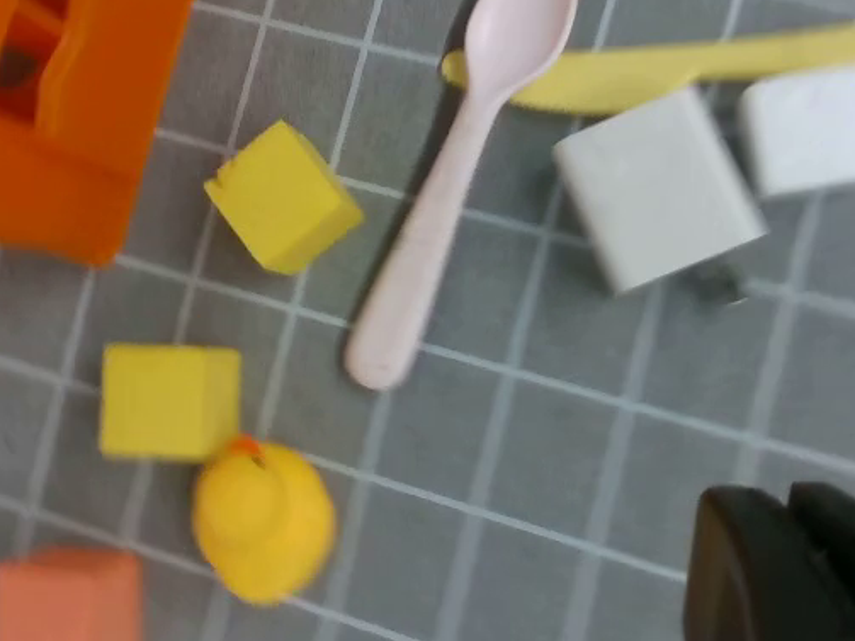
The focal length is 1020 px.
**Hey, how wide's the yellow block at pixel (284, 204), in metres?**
0.037 metres

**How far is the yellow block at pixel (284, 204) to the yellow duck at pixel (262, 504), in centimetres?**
9.8 centimetres

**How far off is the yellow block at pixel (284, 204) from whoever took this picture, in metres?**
0.339 metres

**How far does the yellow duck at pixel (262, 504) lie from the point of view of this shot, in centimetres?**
33.0 centimetres

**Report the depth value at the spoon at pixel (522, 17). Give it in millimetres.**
350 millimetres

